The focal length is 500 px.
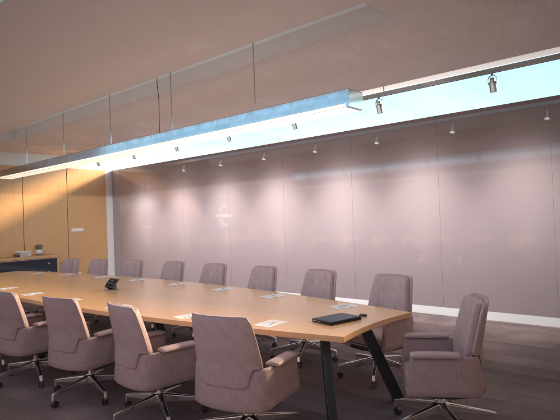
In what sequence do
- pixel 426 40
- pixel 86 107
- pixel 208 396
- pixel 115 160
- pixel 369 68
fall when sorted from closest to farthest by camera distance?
pixel 208 396, pixel 426 40, pixel 369 68, pixel 86 107, pixel 115 160

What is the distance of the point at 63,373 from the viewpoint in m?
5.28

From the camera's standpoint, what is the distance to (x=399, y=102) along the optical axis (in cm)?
835

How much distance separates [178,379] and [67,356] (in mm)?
1151

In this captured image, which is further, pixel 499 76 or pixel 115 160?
pixel 115 160

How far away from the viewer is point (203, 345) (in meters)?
3.32

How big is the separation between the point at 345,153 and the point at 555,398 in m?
5.37

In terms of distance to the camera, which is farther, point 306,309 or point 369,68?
point 369,68

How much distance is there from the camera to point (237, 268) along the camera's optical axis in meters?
10.5

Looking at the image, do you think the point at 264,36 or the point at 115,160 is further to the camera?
the point at 115,160

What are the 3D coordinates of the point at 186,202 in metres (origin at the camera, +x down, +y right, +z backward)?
(-0.18, -2.18, -11.59)

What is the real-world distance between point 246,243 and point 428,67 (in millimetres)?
5997

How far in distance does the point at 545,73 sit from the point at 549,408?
4.82 meters

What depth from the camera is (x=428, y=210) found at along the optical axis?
769 centimetres

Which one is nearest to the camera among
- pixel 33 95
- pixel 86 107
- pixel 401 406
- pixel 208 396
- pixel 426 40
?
pixel 208 396

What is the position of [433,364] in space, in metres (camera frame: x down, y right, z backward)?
(1.04, 1.03, -3.35)

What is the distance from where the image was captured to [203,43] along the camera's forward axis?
4277 mm

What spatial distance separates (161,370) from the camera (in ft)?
12.2

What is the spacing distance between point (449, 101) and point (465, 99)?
0.25 metres

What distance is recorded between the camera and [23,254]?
11.4 m

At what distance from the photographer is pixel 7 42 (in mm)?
4086

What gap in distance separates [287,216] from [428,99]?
3343 mm

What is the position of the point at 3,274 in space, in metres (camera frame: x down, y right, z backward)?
(1.14, -4.86, -8.75)
